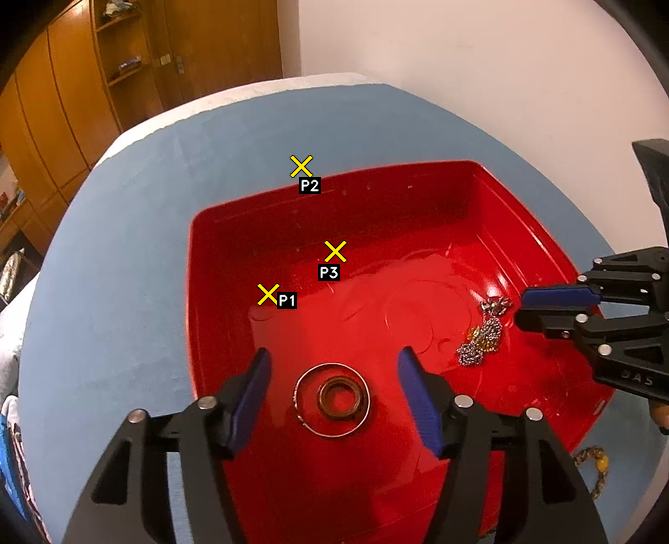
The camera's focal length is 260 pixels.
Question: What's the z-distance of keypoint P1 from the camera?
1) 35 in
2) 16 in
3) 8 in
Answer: 3)

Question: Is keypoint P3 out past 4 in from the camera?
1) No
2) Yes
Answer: 2)

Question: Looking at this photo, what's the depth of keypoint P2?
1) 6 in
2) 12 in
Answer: 2)

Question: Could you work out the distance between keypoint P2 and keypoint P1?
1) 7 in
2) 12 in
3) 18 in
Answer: 1)

